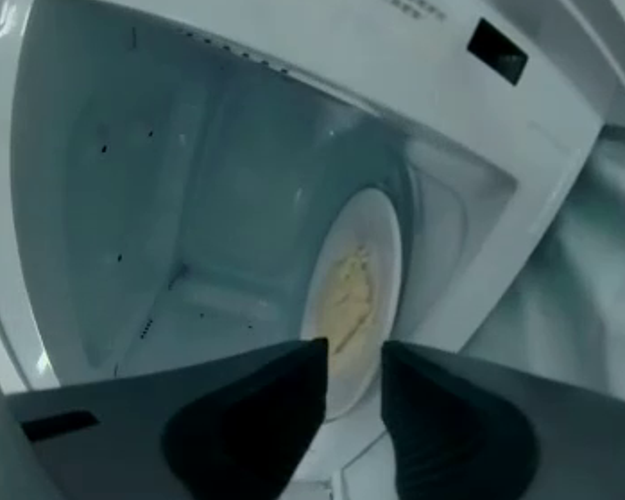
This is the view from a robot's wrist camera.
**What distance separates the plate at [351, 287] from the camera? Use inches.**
around 6.9 in

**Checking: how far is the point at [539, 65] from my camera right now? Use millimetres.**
around 57 mm

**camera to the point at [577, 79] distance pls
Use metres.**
around 0.054 m

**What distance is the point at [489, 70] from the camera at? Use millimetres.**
around 61 mm

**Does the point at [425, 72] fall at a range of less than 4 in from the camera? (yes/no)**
yes

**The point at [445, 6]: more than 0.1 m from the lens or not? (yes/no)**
no

